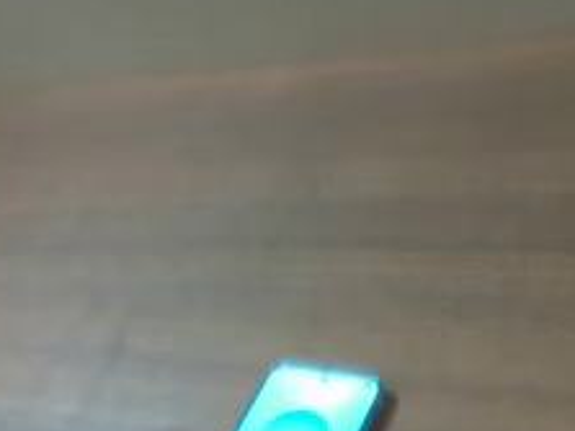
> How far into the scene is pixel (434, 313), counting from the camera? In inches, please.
Looks like 18.0 in.
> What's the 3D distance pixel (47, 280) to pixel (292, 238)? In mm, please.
Just about 187 mm.
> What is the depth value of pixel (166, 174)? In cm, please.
The camera is 66.7 cm from pixel (166, 174).
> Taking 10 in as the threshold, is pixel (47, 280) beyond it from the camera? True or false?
True.
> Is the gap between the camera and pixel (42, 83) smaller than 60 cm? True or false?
False.
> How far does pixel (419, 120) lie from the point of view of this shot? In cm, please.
It's 61.0 cm away.
